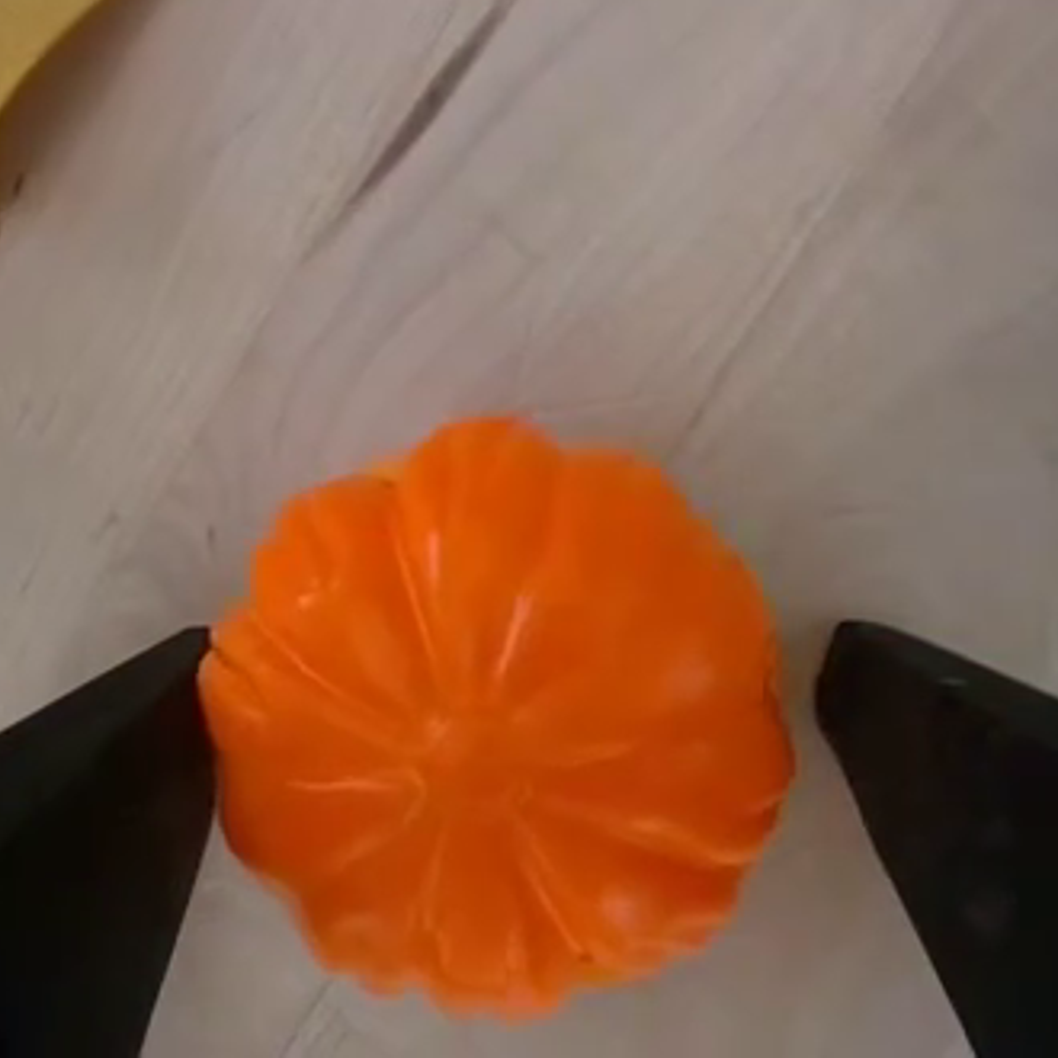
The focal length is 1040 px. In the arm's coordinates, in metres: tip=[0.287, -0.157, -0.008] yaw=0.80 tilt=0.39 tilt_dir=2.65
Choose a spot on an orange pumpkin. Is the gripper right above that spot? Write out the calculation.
Orange pumpkin: pixel (498, 710)
Where the gripper would land: (509, 672)
Gap right in the image ≈ 0.000 m
Gap up in the image ≈ 0.001 m
Image right, in the arm's axes = (cos(yaw), sin(yaw)) = (cos(0.80), sin(0.80)) = (0.697, 0.717)
Image up, in the arm's axes = (-sin(yaw), cos(yaw)) = (-0.717, 0.697)
Move = gap right * image right + gap up * image up = 0.000 * (0.697, 0.717) + 0.001 * (-0.717, 0.697) = (-0.001, 0.001) m
Goal = tip + move = (0.287, -0.157) + (-0.001, 0.001) = (0.286, -0.156) m
Length of the move = sqrt((-0.001)^2 + 0.001^2) = 0.001 m
Lined up (within 0.02 m)? 0.001 < 0.02, so yes
